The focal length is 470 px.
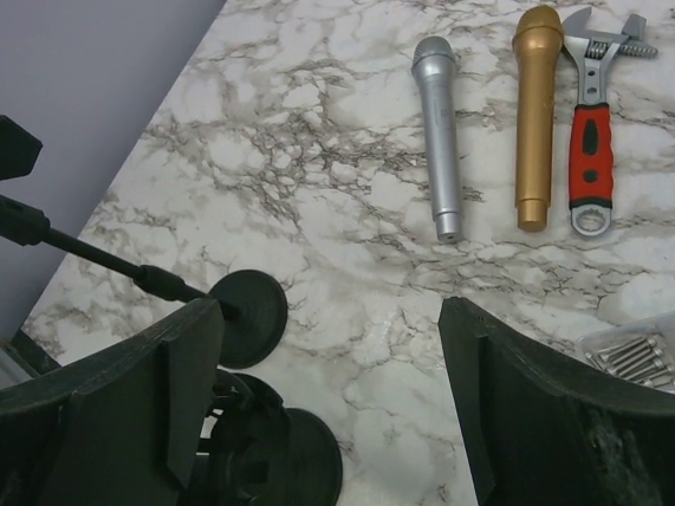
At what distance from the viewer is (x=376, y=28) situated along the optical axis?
1.973ft

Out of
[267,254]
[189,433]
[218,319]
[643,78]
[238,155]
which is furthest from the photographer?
[238,155]

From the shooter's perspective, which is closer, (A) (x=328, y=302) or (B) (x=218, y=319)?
(B) (x=218, y=319)

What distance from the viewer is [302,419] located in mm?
434

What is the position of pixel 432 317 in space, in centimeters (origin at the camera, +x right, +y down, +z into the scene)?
(8.8, 6.0, 42.8)

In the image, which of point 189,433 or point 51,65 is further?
point 51,65

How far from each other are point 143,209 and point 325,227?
30.1cm

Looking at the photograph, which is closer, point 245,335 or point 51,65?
point 245,335

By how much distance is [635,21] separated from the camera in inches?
17.28

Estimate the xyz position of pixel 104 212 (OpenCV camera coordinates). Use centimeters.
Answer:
(-34.8, -6.1, 69.8)

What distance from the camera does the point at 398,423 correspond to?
0.405m

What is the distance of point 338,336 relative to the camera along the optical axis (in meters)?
0.461

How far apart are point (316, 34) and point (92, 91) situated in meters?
0.350

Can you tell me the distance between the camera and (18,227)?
0.297 m

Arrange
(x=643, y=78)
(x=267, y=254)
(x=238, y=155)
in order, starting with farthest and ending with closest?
(x=238, y=155) → (x=267, y=254) → (x=643, y=78)

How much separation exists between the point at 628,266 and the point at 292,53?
1.658ft

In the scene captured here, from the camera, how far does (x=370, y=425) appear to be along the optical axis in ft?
1.362

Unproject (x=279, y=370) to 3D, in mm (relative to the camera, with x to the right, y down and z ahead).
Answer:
(-59, 119, 475)

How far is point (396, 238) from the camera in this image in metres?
0.474

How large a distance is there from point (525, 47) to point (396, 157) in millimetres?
167

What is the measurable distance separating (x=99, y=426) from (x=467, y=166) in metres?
0.444

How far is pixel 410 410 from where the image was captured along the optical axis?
40.5 cm

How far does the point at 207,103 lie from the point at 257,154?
15.5 cm
